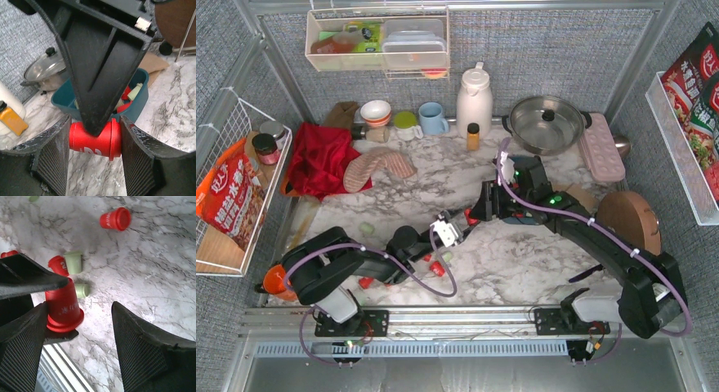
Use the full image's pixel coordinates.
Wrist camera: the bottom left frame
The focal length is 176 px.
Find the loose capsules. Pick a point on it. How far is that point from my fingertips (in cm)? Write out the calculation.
Where the fingertips would meet: at (75, 307), depth ≈ 14.9 cm
Loose capsules: at (116, 218), depth ≈ 26.5 cm
Forward = object depth - fingertip depth = 26.5 - 14.9 = 11.6 cm
Right of the fingertips ≈ 5.7 cm
Down from the fingertips ≈ -12.1 cm
Total distance = √(forward² + right² + down²) = √(11.6² + 5.7² + (-12.1)²) = 17.7 cm
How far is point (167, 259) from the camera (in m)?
0.26
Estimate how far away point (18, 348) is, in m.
0.08
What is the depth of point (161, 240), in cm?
25.9
